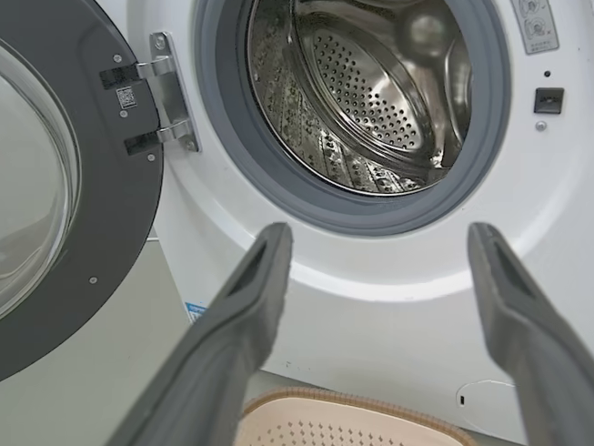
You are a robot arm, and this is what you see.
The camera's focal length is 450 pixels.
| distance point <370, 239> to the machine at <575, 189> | 23.4 cm |
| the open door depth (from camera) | 51.1 cm |
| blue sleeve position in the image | Not in frame |
